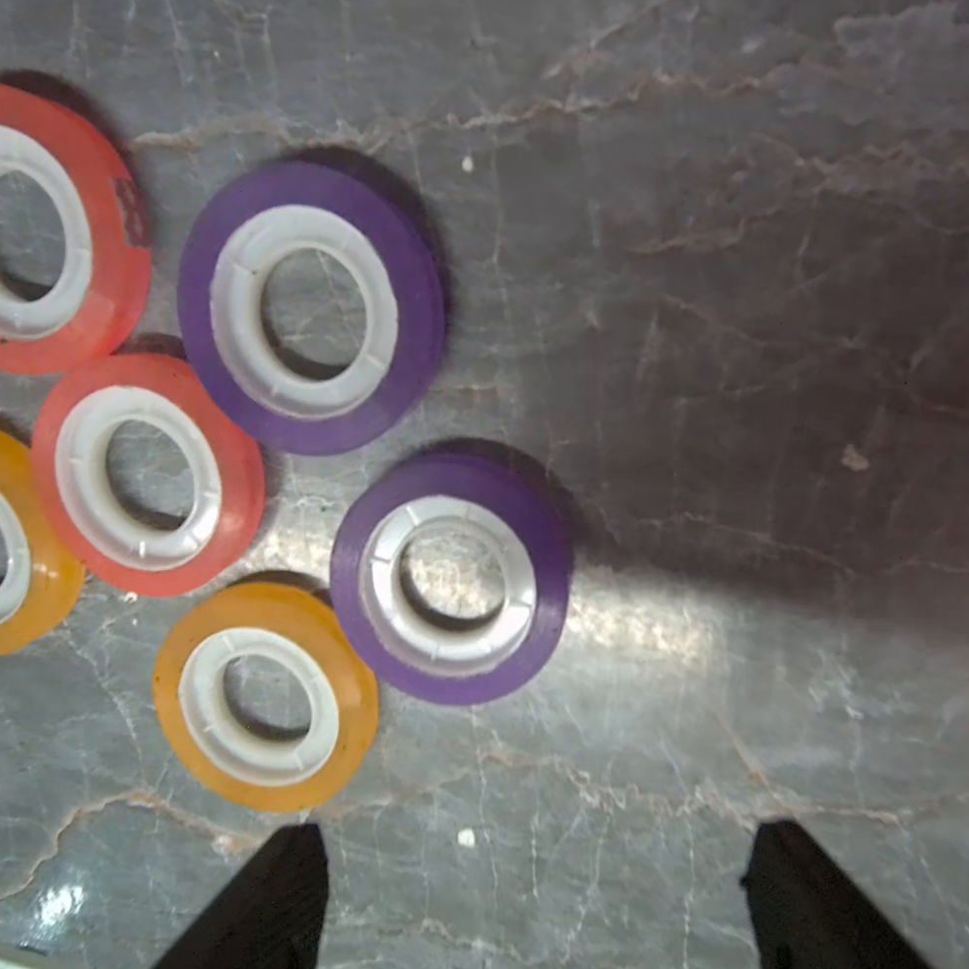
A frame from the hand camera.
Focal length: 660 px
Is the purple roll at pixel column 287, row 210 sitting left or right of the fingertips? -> left
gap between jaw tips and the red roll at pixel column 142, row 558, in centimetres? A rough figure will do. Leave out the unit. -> 11
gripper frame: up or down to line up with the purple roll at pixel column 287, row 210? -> up
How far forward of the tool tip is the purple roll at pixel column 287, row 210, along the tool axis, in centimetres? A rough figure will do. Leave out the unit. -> 8
